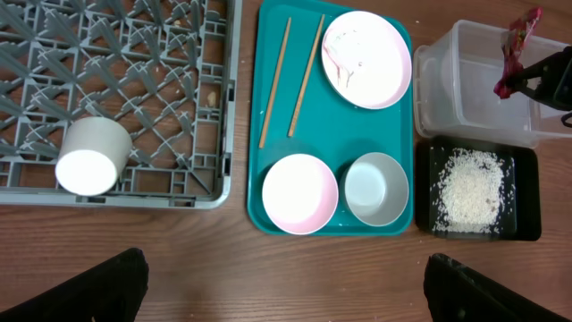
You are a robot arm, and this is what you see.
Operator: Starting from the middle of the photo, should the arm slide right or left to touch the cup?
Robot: left
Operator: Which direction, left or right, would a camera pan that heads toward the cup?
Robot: left
